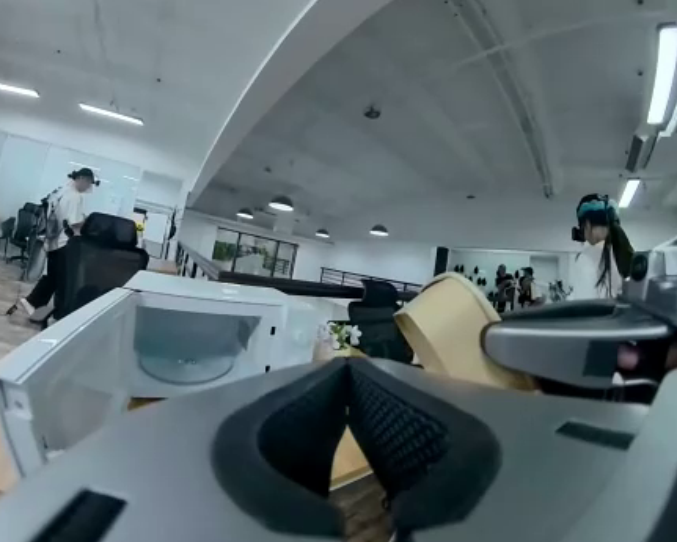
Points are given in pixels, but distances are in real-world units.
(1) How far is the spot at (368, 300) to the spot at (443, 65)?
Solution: 2756 mm
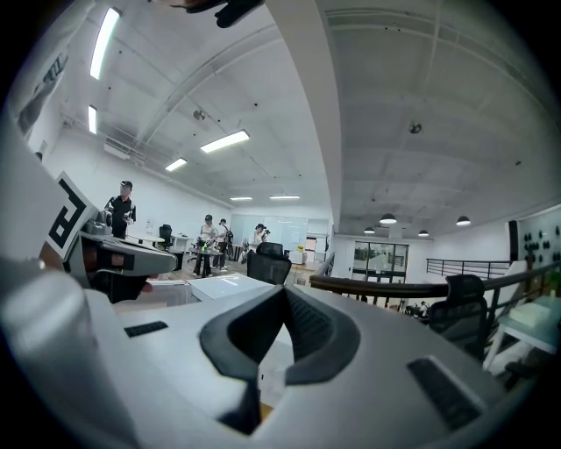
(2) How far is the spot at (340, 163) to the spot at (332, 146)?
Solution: 309 mm
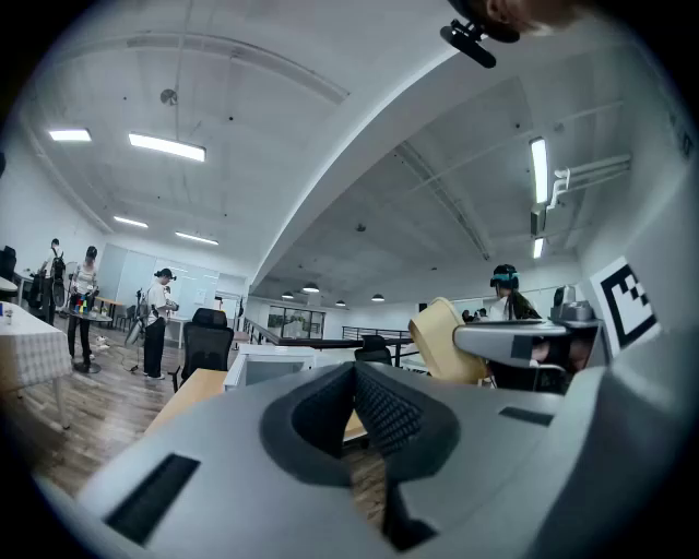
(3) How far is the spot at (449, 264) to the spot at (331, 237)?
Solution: 4411 mm
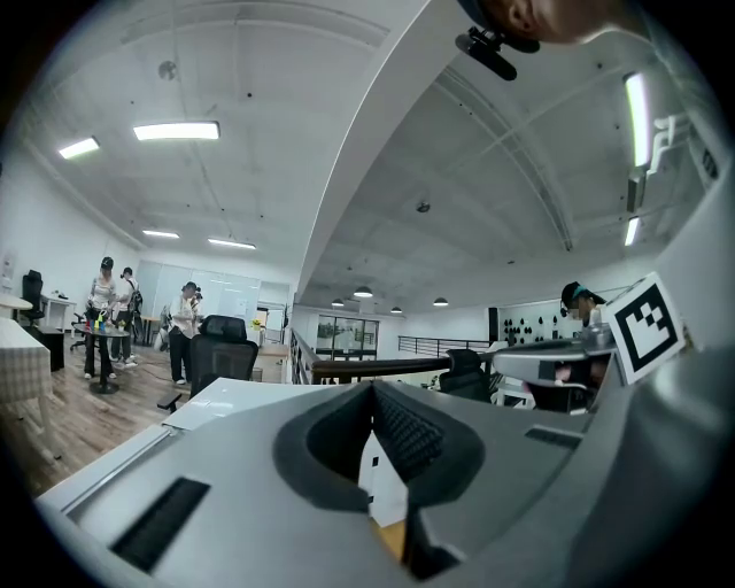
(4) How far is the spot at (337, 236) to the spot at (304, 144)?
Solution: 2303 mm
